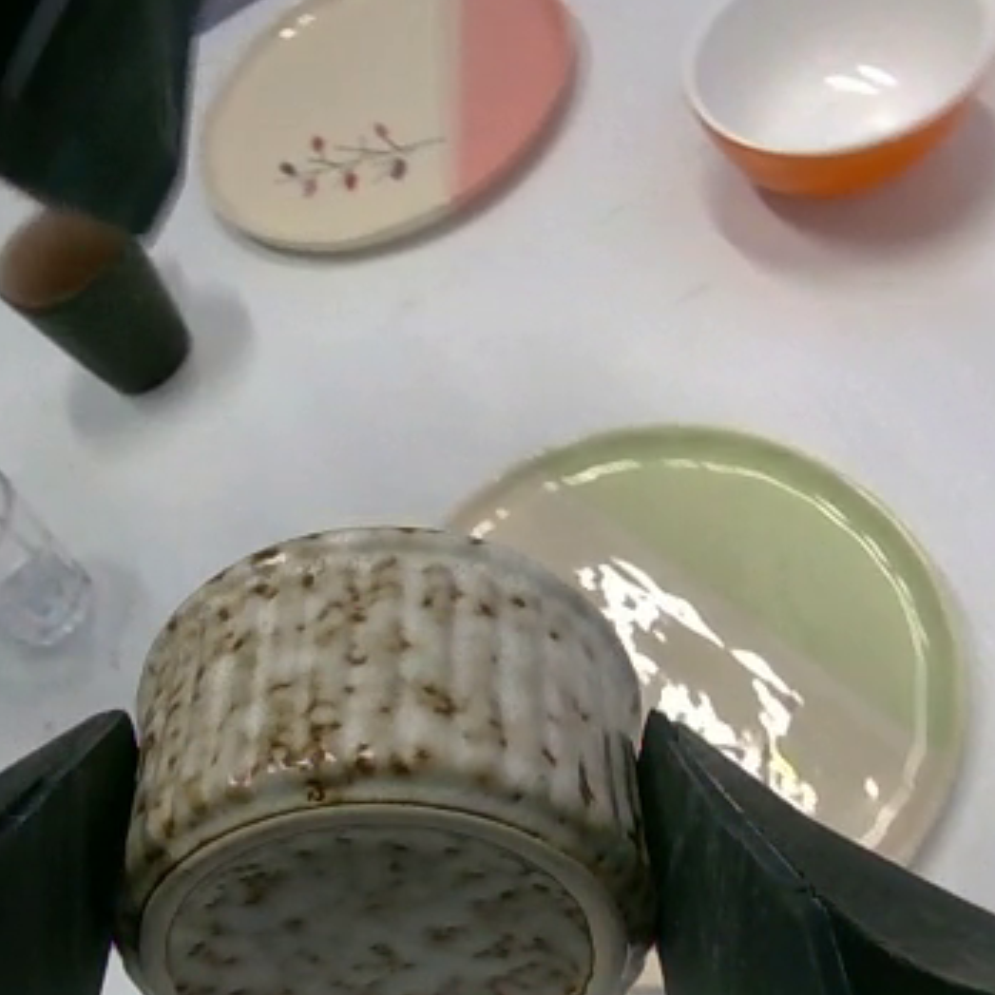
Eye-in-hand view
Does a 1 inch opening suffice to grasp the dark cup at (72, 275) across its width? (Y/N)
N
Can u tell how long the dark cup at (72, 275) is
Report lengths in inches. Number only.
3.7
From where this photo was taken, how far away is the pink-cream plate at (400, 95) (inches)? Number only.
23.1
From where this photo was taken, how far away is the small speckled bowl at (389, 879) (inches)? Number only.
4.7
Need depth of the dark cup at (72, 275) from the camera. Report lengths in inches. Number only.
19.5
